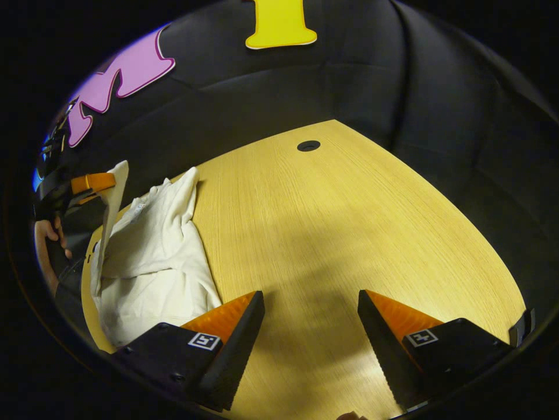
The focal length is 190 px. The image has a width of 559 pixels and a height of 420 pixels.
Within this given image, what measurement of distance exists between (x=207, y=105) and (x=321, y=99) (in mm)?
307

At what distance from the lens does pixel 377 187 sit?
274 millimetres

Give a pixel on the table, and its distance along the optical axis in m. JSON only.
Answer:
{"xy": [353, 233], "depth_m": 0.228}

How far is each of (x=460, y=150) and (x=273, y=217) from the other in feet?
1.894

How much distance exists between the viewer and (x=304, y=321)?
0.553 feet

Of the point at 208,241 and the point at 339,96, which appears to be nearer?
the point at 208,241

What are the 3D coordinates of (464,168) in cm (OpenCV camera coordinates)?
(55.7, -15.5, 35.1)

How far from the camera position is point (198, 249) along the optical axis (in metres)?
0.270

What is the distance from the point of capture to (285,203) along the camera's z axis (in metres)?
0.301

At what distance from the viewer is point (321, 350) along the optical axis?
0.138 m

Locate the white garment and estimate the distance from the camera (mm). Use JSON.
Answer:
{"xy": [155, 256], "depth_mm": 282}

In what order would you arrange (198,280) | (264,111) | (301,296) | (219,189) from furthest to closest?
(264,111) > (219,189) > (198,280) > (301,296)

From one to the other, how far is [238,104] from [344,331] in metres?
0.529

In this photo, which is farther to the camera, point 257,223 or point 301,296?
point 257,223

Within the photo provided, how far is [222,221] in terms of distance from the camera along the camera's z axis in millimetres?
314

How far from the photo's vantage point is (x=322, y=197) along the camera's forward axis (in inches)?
11.34

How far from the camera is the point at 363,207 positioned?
0.253 m

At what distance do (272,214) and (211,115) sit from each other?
0.332 meters

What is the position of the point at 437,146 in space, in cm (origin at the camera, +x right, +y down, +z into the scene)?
(46.8, -23.2, 39.1)
